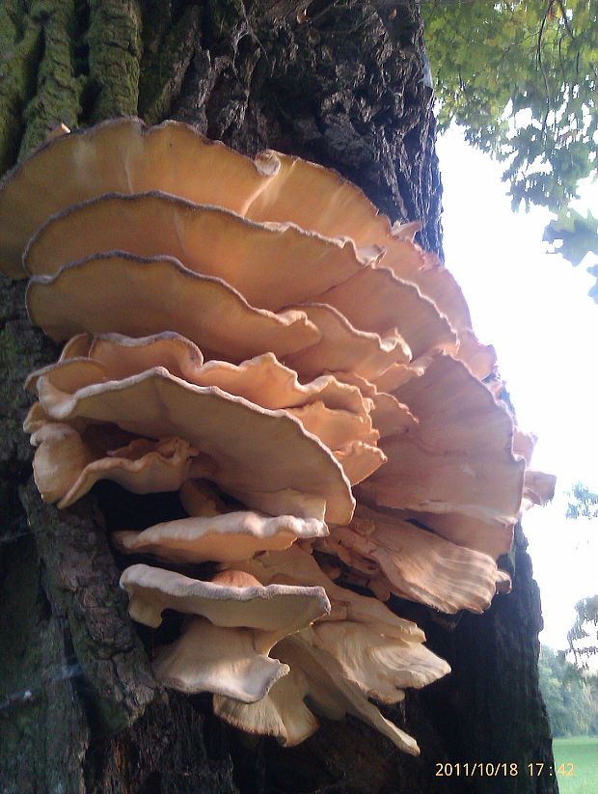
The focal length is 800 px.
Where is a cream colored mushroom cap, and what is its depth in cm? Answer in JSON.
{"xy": [200, 244], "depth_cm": 60.6}
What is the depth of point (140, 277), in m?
0.573
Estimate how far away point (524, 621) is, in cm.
81.8
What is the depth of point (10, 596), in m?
0.612
